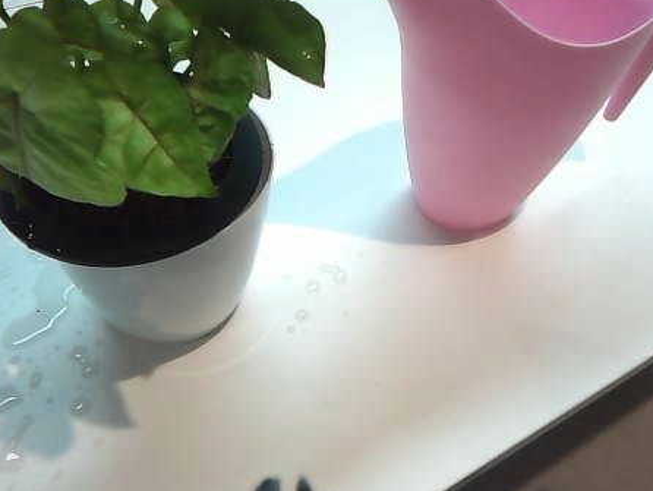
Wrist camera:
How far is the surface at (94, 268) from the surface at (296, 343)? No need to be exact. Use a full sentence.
distance from the surface at (94, 268) to the surface at (296, 343) is roughly 16 cm
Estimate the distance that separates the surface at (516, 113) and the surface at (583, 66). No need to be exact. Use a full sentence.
The surface at (583, 66) lies at a distance from the surface at (516, 113) of about 4 cm.
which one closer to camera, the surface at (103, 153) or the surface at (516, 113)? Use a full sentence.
The surface at (103, 153) and the surface at (516, 113) differ in depth, and the closer of them is the surface at (103, 153).
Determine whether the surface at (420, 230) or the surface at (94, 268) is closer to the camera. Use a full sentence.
Between the surface at (94, 268) and the surface at (420, 230), the nearer to the camera turns out to be the surface at (94, 268).
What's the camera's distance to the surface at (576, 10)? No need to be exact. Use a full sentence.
In this image, the depth of the surface at (576, 10) is roughly 41 cm.
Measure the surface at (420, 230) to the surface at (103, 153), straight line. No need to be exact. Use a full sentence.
Between the surface at (420, 230) and the surface at (103, 153), the distance is 32 cm.
